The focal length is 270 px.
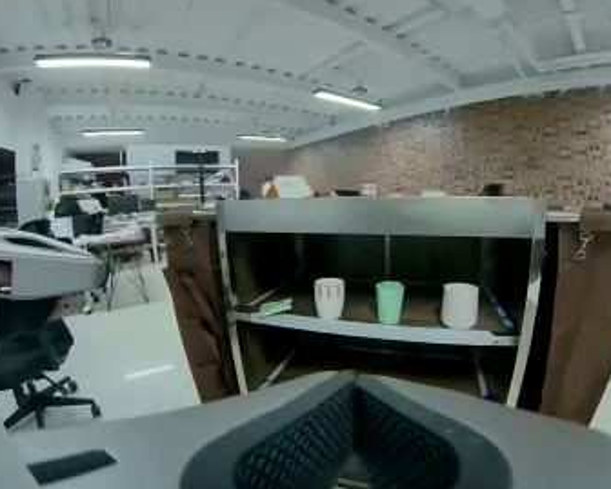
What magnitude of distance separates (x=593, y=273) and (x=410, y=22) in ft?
9.882

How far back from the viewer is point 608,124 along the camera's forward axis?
1.842m

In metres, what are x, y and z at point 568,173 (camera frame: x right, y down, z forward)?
(3.163, -0.894, 2.352)

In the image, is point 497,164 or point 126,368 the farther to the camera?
point 497,164

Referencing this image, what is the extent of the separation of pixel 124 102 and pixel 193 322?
4.769 m

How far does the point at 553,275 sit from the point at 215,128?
20.128 ft

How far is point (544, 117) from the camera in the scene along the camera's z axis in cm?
247.2

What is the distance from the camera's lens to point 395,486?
7.5cm

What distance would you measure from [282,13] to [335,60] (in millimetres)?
1167

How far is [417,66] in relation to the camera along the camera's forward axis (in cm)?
288.3

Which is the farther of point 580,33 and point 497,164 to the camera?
point 497,164

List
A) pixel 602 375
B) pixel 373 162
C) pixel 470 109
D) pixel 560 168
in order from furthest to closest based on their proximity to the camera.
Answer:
pixel 373 162 → pixel 470 109 → pixel 560 168 → pixel 602 375

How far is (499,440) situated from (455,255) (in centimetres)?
94.8

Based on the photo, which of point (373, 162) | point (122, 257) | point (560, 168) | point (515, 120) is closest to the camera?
point (560, 168)

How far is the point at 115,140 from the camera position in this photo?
16.076ft

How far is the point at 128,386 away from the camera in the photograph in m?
1.516

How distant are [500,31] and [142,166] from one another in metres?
5.878

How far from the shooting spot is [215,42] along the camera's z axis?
276.5 centimetres

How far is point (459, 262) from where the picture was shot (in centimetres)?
86.9

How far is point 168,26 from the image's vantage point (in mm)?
2328

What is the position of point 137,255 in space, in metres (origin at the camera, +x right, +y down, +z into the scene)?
(-2.580, 0.166, 4.029)

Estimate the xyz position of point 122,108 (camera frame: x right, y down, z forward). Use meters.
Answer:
(-3.210, -2.271, 4.158)

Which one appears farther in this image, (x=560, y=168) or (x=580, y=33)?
(x=560, y=168)
